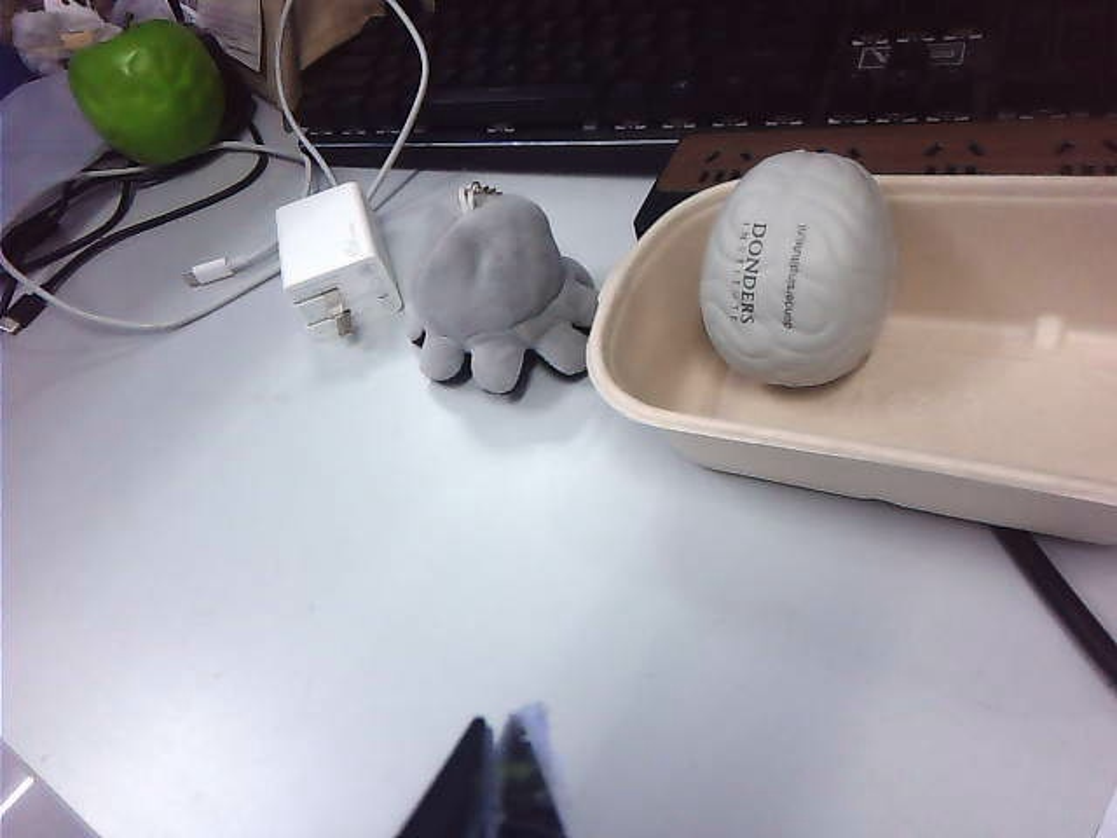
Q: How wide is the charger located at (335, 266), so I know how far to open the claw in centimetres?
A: 4.5
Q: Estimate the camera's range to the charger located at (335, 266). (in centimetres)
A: 34.0
